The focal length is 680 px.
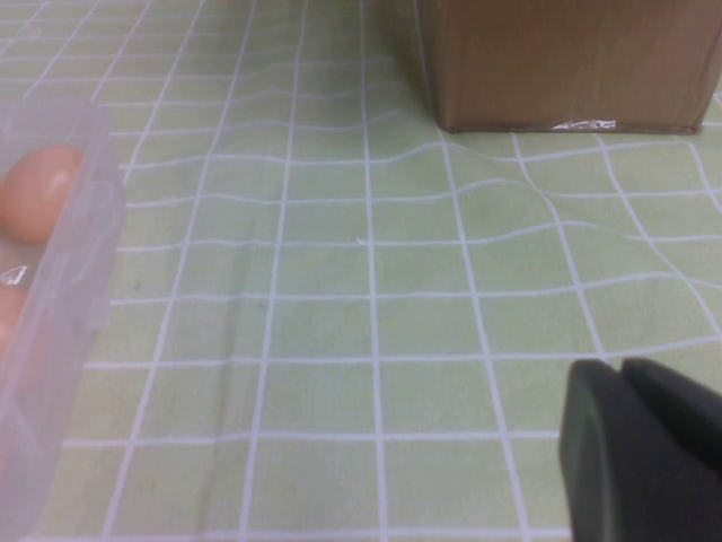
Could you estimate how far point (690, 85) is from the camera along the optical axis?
0.392 m

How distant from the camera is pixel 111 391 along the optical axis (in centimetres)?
28.8

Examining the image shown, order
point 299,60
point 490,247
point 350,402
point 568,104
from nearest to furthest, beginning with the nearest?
point 350,402, point 490,247, point 568,104, point 299,60

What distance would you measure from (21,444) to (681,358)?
0.253 m

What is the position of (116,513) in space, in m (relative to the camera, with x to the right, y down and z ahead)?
(-0.084, 0.084, 0.245)

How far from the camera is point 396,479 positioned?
24.7 centimetres

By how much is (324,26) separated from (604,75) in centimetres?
24.2

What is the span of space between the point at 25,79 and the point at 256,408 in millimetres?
381

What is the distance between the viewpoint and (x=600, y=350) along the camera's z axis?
0.941ft

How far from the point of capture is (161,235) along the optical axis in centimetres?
36.5

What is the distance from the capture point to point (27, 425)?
24.3 centimetres

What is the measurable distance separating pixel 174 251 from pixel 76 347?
8.1 centimetres

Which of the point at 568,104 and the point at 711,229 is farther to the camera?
the point at 568,104

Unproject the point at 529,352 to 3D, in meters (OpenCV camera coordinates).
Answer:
(0.075, 0.031, 0.288)

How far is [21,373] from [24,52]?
0.414 meters

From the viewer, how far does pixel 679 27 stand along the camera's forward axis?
37.2cm

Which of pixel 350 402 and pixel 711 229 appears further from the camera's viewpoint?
pixel 711 229

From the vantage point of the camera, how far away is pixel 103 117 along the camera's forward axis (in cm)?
36.6

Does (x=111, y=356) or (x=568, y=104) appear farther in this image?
(x=568, y=104)

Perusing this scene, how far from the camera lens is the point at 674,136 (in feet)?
1.348

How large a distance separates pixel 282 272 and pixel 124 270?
8.1 cm

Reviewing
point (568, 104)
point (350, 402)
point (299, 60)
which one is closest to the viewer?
point (350, 402)

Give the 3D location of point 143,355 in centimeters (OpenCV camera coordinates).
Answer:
(-9.2, 3.4, 30.2)
